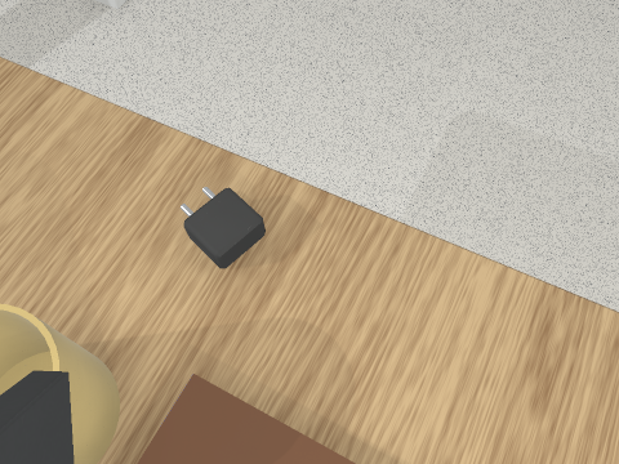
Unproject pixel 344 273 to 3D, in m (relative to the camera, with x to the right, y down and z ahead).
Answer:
(0.023, 0.027, 0.353)

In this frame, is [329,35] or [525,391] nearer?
[525,391]

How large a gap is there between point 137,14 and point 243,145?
0.547m

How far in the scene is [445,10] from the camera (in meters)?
1.467

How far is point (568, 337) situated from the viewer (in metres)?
0.328

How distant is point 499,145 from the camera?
49.51 inches

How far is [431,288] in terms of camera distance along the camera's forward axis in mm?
346

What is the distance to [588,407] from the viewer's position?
308 mm

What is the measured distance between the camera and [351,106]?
1.327 meters

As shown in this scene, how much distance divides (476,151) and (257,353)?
1045 millimetres

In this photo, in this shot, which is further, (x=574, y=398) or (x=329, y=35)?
(x=329, y=35)

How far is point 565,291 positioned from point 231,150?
1027 mm

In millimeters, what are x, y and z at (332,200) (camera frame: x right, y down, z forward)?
(16, -22, 379)

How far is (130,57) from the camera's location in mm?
1430

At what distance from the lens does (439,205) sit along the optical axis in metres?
1.190

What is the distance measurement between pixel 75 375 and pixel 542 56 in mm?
1420

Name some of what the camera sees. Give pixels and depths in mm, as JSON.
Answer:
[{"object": "plug", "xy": [223, 227], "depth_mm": 345}]
